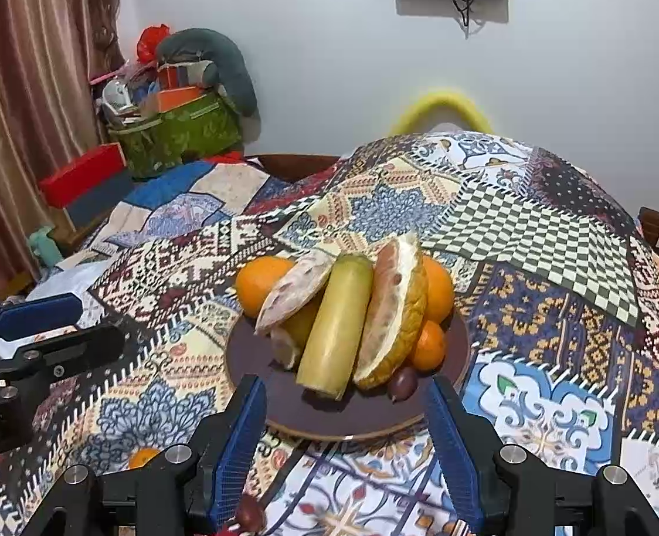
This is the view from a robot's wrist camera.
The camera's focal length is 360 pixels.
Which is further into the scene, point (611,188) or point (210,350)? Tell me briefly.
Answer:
Between point (611,188) and point (210,350), the greater distance from the camera belongs to point (611,188).
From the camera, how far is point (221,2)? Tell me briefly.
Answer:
Point (221,2) is at a depth of 132.3 centimeters.
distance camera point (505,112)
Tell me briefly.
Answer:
In this image, the depth of point (505,112) is roughly 117.2 centimeters.
